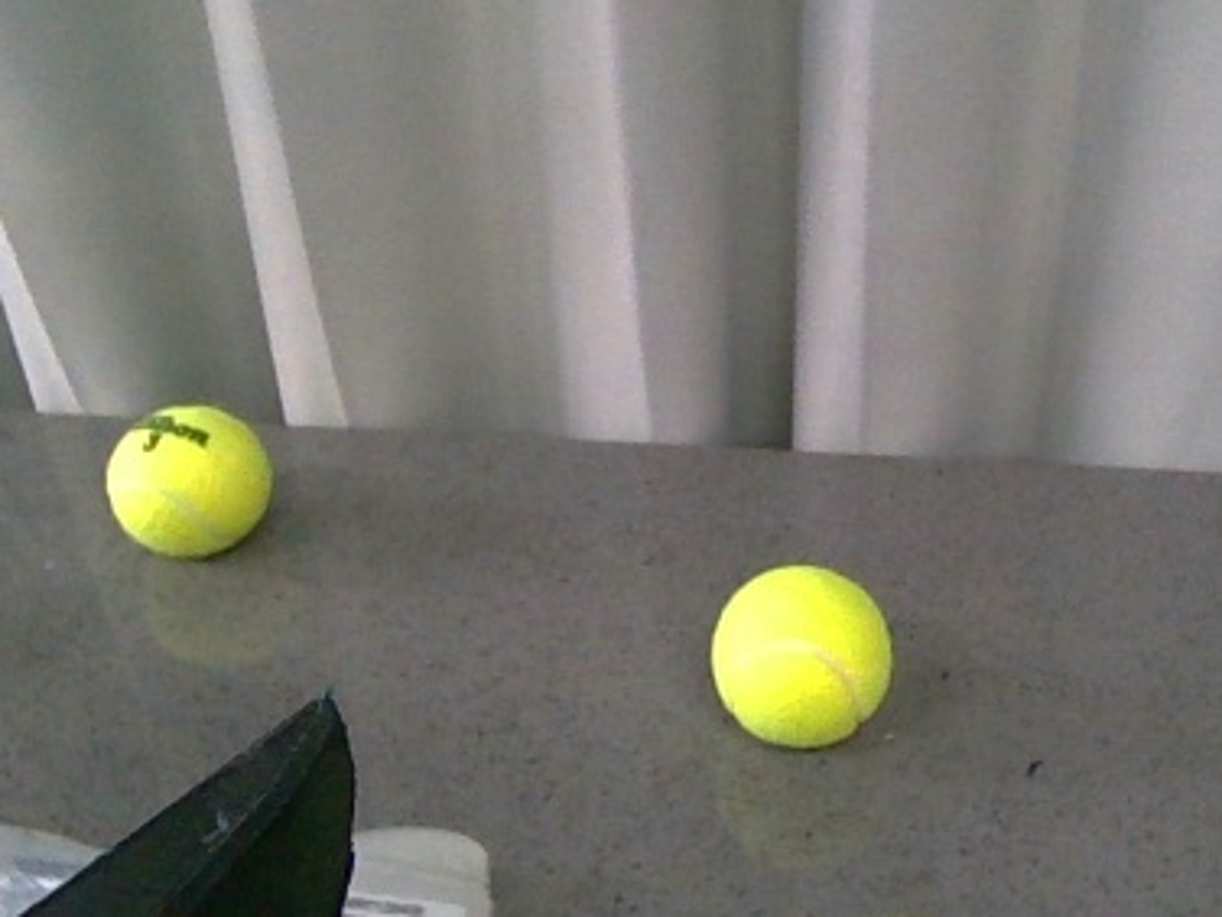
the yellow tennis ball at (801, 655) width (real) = 6.6 cm
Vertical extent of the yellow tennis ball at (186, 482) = 6.4 cm
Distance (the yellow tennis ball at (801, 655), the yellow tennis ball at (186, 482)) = 29.5 cm
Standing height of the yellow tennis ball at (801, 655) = 6.2 cm
